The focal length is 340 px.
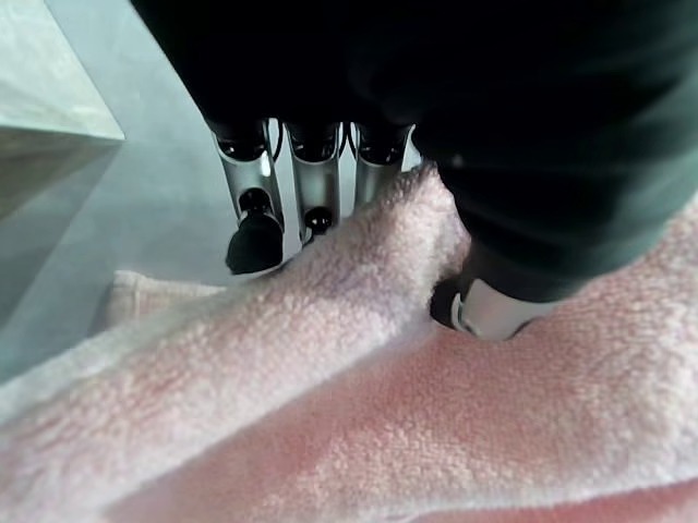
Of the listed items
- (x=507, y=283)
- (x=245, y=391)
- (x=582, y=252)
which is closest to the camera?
(x=582, y=252)

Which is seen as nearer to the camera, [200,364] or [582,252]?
[582,252]

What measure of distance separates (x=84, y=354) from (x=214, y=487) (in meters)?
0.069

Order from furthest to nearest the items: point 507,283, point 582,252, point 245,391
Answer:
point 245,391 → point 507,283 → point 582,252

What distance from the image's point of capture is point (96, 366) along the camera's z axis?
0.364 ft

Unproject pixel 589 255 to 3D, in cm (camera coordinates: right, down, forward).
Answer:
(4.9, -0.6, 7.2)

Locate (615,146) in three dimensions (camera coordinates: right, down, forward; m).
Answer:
(0.040, -0.021, 0.052)

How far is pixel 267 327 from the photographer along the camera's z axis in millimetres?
122

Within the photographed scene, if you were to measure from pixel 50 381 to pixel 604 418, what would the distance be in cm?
19.7

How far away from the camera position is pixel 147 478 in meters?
0.119

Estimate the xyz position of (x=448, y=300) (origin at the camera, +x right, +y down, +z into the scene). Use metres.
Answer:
(0.034, 0.007, 0.127)

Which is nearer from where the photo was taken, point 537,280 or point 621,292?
point 537,280

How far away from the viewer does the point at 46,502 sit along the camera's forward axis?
4.03 inches

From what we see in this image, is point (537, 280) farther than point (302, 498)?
No

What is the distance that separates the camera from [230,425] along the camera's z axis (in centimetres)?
12.5

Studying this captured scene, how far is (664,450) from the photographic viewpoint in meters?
0.128

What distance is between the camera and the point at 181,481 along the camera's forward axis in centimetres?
13.0

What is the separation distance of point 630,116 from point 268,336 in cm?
11.1

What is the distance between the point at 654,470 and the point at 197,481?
174 millimetres

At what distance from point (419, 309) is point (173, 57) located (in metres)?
0.106

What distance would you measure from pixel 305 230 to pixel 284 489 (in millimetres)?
108

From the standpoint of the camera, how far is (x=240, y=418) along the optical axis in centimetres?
12.6

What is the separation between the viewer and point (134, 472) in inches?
4.52
